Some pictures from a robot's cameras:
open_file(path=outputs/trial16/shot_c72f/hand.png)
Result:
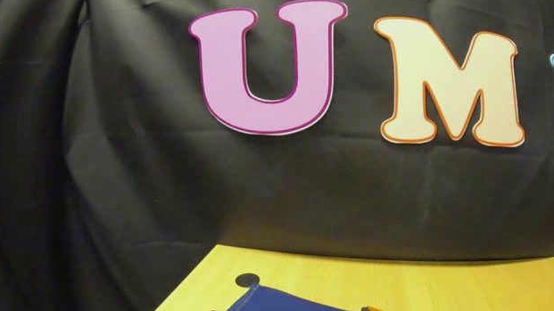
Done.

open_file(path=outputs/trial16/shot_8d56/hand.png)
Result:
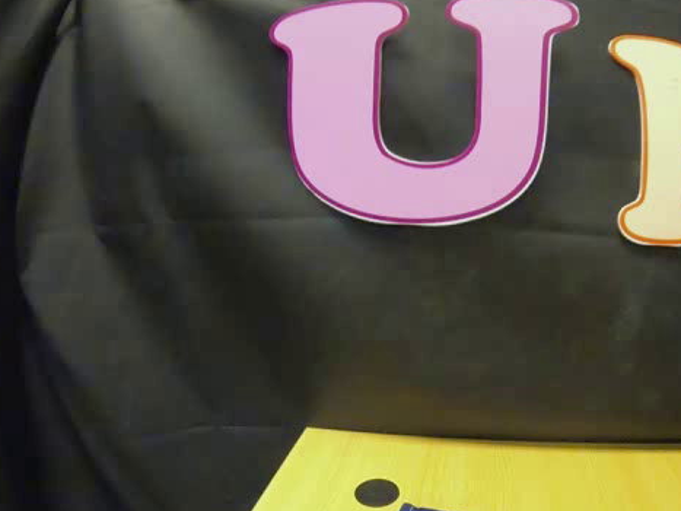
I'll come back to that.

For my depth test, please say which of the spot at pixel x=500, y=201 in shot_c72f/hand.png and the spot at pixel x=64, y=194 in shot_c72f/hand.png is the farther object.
spot at pixel x=64, y=194 in shot_c72f/hand.png

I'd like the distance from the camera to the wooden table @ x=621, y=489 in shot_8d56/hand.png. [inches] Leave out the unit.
15.8

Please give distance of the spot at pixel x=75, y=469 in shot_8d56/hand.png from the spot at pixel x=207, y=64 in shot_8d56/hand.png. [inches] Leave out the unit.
25.6

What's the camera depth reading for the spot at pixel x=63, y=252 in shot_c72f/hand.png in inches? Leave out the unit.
22.4

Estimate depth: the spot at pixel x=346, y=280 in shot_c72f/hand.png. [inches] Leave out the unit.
20.7

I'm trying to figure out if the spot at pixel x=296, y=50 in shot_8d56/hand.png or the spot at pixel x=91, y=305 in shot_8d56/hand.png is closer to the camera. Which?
spot at pixel x=296, y=50 in shot_8d56/hand.png

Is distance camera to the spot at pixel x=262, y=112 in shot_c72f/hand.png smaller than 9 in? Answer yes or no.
no

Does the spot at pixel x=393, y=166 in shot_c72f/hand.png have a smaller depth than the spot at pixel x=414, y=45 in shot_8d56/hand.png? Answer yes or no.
no

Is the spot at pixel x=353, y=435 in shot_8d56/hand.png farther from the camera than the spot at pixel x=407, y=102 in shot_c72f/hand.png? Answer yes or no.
yes

